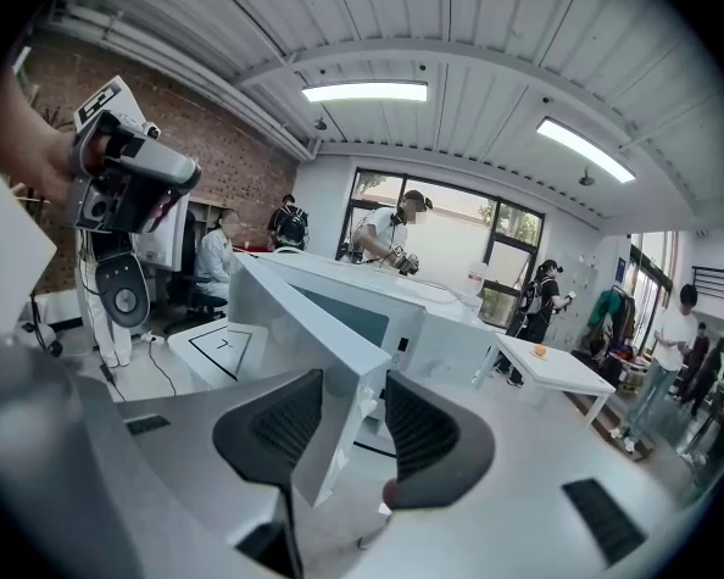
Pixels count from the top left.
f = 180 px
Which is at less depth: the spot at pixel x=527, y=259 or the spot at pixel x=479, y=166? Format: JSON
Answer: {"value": "spot at pixel x=479, y=166"}
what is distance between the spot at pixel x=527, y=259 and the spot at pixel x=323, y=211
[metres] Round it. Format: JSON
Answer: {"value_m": 3.9}
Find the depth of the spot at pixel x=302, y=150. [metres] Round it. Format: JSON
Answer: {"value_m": 2.6}
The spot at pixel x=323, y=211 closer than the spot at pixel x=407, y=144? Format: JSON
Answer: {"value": false}
